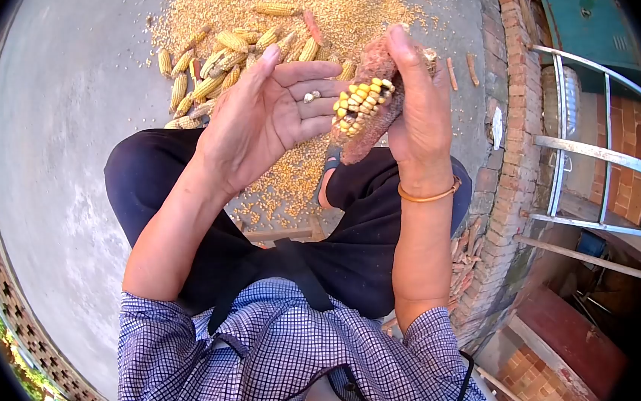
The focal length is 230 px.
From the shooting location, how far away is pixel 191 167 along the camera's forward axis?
0.171 meters

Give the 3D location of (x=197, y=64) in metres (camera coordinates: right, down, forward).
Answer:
(-0.364, -0.397, 0.528)

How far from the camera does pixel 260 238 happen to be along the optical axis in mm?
656

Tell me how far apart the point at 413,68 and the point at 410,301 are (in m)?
0.292

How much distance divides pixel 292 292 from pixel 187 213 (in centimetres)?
20.9

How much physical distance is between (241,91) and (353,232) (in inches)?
11.07

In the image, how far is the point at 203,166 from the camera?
16.6 centimetres

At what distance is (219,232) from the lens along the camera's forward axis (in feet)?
1.188

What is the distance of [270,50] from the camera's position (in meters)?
0.148

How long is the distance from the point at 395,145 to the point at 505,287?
4.804 ft

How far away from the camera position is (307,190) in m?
0.749

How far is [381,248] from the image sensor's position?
1.142 feet

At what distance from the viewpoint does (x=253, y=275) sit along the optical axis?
36.1 centimetres

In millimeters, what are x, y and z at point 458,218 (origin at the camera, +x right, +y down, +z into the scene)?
(198, 28, 291)

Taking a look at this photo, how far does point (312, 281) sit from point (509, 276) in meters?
1.328

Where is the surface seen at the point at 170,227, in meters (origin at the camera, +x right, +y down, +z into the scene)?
(-0.140, 0.027, 0.184)

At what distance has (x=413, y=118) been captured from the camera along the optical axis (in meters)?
0.162

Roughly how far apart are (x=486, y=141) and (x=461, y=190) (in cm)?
80.6
